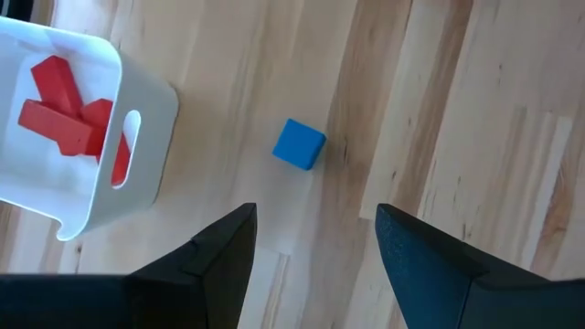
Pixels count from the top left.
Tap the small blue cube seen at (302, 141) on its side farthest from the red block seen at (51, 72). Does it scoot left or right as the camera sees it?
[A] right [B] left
B

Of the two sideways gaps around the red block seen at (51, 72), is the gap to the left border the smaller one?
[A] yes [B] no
A

